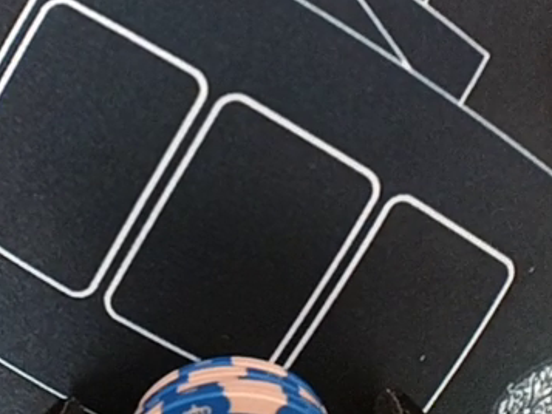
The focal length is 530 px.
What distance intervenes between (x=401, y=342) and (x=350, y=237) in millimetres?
24

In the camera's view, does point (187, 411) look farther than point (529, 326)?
No

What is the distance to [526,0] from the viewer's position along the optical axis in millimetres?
94

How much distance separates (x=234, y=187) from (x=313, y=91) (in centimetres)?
2.2

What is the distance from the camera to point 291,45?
0.090 metres

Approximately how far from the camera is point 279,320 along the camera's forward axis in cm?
9.7

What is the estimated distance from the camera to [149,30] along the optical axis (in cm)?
8.6

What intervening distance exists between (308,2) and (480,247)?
0.057 meters

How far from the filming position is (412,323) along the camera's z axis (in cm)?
10.1

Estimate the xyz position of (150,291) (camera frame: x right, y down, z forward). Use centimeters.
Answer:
(-2.2, 1.5, 9.3)

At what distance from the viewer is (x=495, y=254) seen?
3.97 inches

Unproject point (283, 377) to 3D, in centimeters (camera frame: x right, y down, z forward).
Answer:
(0.2, 3.0, 9.2)

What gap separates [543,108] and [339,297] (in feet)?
0.182

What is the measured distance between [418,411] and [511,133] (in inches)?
2.17

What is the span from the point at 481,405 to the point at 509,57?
0.073 metres

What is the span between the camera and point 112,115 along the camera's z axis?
0.087 meters

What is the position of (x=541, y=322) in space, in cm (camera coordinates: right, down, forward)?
(5.8, 2.6, 10.5)

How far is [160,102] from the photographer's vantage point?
0.088 meters

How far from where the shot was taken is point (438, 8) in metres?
0.092
